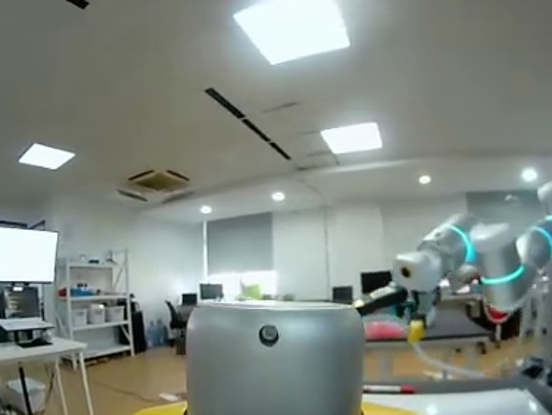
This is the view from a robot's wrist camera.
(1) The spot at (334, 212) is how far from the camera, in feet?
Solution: Close to 16.7ft.
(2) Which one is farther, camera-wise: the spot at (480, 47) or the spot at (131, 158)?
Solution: The spot at (131, 158), I'd say.
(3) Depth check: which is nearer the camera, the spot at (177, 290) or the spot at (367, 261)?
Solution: Closer: the spot at (367, 261)
